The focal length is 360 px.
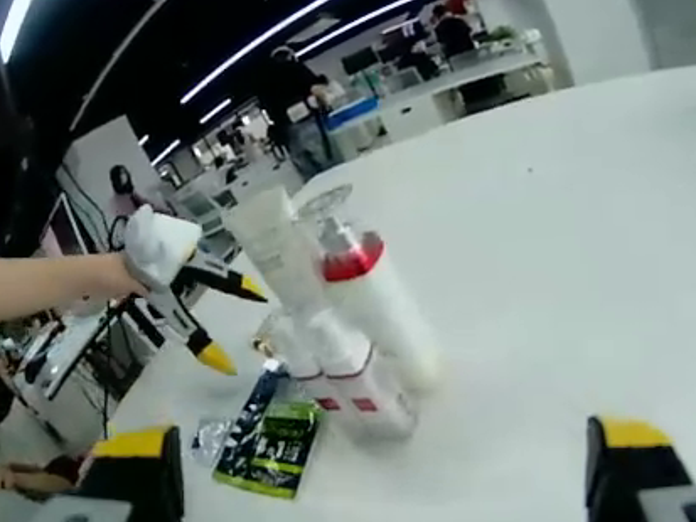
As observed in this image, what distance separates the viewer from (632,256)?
24.5 cm

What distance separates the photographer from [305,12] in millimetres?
3871

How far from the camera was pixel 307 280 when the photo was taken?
24.3 centimetres

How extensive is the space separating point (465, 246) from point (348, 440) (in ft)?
0.850

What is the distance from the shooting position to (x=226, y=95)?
15.602 ft

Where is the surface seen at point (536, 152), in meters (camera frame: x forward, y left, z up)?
(0.534, -0.325, 0.194)

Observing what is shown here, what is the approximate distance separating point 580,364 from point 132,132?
207.15 inches

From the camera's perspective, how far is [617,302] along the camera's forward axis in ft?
0.726

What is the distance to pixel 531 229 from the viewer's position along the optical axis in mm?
363

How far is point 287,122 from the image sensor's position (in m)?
2.400

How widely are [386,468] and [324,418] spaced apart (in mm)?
86

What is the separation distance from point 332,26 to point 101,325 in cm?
553.4

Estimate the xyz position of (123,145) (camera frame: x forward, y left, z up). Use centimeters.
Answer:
(385.5, 302.2, 153.3)

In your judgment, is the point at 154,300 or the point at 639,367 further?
the point at 154,300

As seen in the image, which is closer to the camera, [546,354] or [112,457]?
[112,457]

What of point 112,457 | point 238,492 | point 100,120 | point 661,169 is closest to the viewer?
point 112,457

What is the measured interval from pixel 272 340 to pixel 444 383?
138 millimetres

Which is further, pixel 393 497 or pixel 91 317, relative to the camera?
pixel 91 317

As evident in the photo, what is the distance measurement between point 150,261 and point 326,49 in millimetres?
5689

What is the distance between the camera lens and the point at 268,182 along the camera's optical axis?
2884 mm

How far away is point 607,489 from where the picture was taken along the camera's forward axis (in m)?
0.054

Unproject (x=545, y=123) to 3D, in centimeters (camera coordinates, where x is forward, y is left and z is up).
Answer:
(64.4, -42.2, 30.6)

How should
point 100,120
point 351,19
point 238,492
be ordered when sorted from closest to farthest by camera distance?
point 238,492 < point 100,120 < point 351,19
